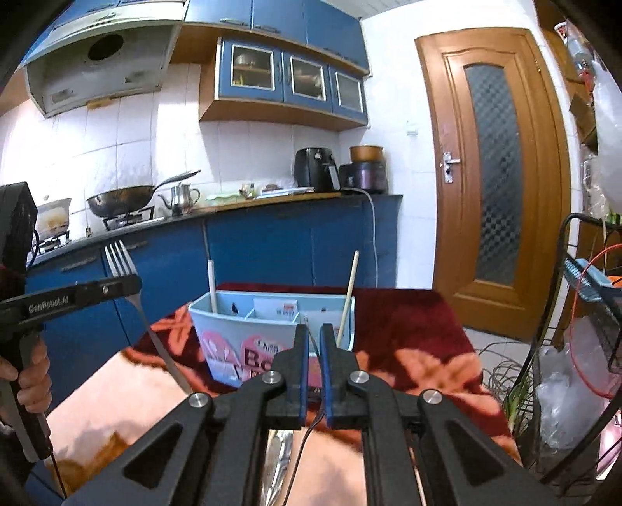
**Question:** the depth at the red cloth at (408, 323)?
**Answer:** About 15 in.

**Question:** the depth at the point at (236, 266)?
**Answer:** About 34 in.

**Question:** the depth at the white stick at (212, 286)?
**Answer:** About 12 in.

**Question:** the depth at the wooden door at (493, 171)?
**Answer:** About 36 in.

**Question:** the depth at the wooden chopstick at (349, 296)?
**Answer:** About 10 in.

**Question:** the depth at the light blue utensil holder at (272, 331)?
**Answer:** About 9 in.

